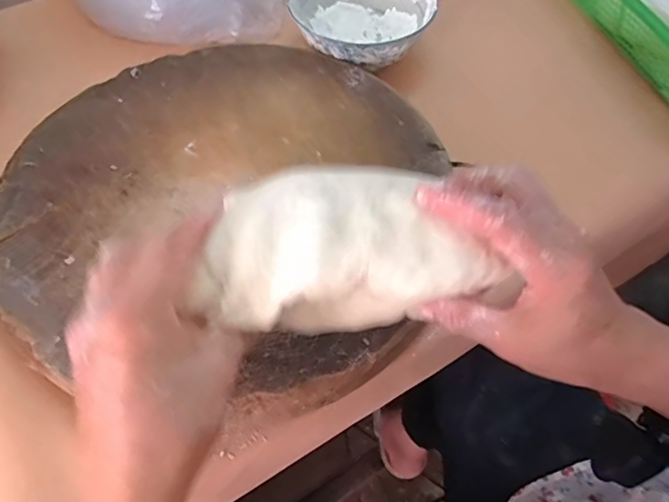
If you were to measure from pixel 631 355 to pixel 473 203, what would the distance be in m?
0.114

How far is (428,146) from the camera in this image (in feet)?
1.435

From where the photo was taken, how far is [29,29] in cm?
55.5

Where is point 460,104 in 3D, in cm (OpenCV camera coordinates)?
(15.0, -17.5, 61.3)

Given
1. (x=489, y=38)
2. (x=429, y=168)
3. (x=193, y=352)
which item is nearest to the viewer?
(x=193, y=352)

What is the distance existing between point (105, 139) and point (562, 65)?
0.458 m

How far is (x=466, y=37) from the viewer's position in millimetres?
569

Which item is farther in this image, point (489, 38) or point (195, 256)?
point (489, 38)

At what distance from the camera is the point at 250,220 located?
245 millimetres

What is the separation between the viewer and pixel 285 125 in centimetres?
44.8

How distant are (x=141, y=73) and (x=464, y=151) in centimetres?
38.0

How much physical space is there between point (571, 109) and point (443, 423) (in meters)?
0.356

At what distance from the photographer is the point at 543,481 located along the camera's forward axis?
0.432 meters

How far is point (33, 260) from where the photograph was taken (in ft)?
1.202

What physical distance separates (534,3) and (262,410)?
1.664ft

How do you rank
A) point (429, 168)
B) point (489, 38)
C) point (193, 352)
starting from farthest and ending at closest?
point (489, 38), point (429, 168), point (193, 352)

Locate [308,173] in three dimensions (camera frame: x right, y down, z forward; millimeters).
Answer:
(-13, -39, 257)

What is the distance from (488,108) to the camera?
59.8 cm

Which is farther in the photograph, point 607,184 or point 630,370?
point 607,184

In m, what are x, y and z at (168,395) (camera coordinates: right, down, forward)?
(-0.067, 0.058, 0.206)

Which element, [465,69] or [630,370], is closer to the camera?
[630,370]

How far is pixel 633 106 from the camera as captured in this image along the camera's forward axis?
53.3 centimetres

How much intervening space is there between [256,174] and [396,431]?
518 mm
